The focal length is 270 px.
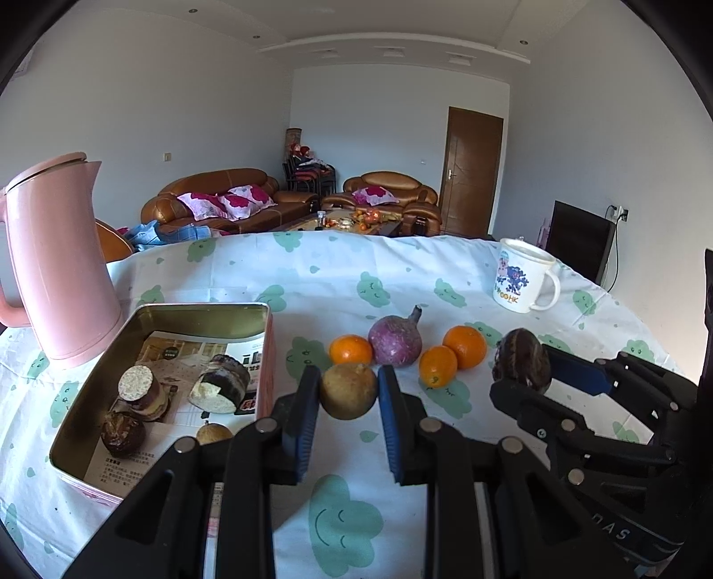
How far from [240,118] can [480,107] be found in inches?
137.94

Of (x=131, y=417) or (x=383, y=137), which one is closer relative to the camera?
(x=131, y=417)

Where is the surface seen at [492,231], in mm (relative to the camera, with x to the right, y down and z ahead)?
(2325, -1194, 3878)

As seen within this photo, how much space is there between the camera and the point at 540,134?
2054 mm

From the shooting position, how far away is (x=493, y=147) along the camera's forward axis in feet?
10.71

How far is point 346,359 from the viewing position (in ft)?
0.76

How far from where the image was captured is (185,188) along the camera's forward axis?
2.11m

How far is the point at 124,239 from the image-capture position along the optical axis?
866mm

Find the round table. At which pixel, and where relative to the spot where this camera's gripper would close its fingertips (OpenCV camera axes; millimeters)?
(311,267), offset (-53, -89, 255)

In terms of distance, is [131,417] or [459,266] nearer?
[131,417]

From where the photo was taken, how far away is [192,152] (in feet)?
7.45

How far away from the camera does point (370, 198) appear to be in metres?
3.28

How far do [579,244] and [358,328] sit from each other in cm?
172.6

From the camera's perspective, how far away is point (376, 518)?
5.04 inches

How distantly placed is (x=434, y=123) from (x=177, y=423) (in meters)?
4.51

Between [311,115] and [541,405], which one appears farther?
[311,115]

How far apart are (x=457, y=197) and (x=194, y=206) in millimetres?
3641

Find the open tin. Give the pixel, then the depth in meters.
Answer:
[147, 387], 0.154 meters

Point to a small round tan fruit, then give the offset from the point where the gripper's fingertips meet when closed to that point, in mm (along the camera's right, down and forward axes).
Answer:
(349,392), offset (0, 0, -27)

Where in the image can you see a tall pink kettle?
(58, 263)

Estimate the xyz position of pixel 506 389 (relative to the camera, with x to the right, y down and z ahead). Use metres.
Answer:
(0.077, 0.041, 0.112)

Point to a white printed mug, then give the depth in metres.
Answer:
(521, 280), 0.345 metres

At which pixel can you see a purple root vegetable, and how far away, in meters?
(395, 340), 0.233 meters
